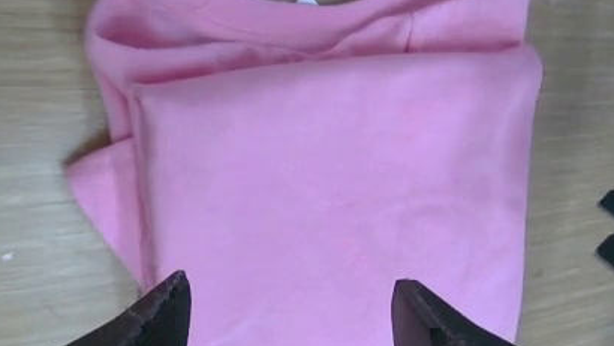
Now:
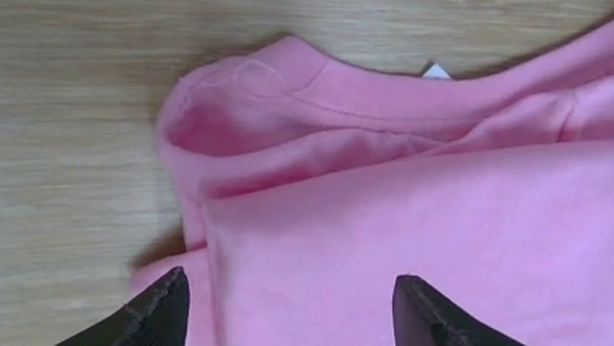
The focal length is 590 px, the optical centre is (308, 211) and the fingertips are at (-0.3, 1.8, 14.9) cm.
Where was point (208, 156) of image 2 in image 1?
[132, 48]
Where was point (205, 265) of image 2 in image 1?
[130, 154]
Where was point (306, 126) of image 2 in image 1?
[207, 37]
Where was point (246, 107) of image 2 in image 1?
[159, 16]
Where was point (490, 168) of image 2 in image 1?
[356, 69]
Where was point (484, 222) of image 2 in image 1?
[354, 113]
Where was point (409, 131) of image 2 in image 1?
[289, 45]
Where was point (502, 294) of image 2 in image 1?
[374, 178]
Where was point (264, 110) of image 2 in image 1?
[173, 20]
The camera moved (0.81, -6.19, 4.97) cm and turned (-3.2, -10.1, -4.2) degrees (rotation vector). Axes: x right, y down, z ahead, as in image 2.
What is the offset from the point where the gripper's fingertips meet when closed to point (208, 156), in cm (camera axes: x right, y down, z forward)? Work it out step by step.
Match in image 1: (132, 48)
Lens distortion: small
Corrected for the turn = (132, 48) rotated by (3.2, 10.1, 4.2) degrees = (252, 10)
Shift in y = 10 - 156 = -146 px
Pixels from centre = 10 - 211 = -201 px
Depth = (focal length × move down - pixels from centre × move ahead) / shift = (590 × (-6.19) - (-201) × 4.97) / (-146) = (-3652.1 - (-998.97)) / (-146) = -2653.13 / (-146) = 18.2 cm
Right of the camera = (x - centre x) × depth / focal length = (208 - 308) × 18.2 / 590 = -3.1 cm
Down from the camera = (y - centre y) × depth / focal length = (156 - 211) × 18.2 / 590 = -1.7 cm
From the fingertips = (right, down, depth) - fingertips = (-3.1, -1.7, 18.2) - (-0.3, 1.8, 14.9) = (-2.8, -3.5, 3.3) cm
Between the fingers? no
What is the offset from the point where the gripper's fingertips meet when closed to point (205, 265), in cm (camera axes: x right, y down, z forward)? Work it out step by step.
Match in image 1: (130, 154)
Lens distortion: small
Corrected for the turn = (130, 154) rotated by (3.2, 10.1, 4.2) degrees = (244, 114)
Shift in y = 114 - 265 = -151 px
Pixels from centre = 114 - 211 = -97 px
Depth = (focal length × move down - pixels from centre × move ahead) / shift = (590 × (-6.19) - (-97) × 4.97) / (-151) = (-3652.1 - (-482.09)) / (-151) = -3170.01 / (-151) = 21.0 cm
Right of the camera = (x - centre x) × depth / focal length = (205 - 308) × 21.0 / 590 = -3.7 cm
Down from the camera = (y - centre y) × depth / focal length = (265 - 211) × 21.0 / 590 = 1.9 cm
From the fingertips = (right, down, depth) - fingertips = (-3.7, 1.9, 21.0) - (-0.3, 1.8, 14.9) = (-3.4, 0.1, 6.1) cm
Between the fingers? no
